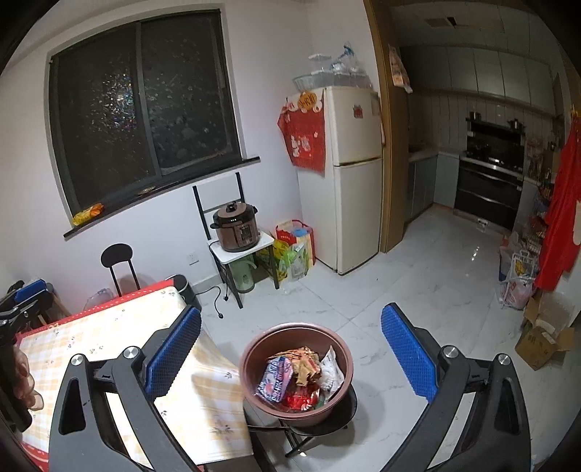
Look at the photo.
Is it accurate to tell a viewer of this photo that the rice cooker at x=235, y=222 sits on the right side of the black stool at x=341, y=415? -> no
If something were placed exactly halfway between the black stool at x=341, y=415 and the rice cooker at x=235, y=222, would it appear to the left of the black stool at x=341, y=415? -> yes
